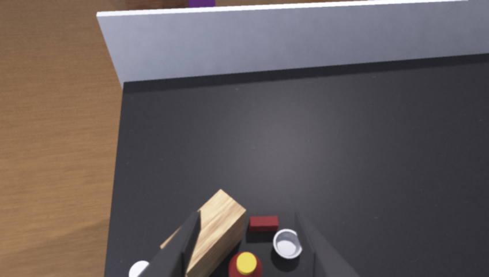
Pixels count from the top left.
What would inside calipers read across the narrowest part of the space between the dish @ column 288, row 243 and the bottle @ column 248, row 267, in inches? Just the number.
2

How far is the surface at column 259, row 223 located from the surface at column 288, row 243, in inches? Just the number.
3

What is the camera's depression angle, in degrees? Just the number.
50

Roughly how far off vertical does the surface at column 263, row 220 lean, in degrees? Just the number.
90

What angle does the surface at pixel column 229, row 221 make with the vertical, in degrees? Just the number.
90

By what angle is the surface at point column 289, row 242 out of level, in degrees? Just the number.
2

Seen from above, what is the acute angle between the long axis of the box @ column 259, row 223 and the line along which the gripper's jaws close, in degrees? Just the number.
3

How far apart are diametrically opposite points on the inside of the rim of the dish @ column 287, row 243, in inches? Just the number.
2

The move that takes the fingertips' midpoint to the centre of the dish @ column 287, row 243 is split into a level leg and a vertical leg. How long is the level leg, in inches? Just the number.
7

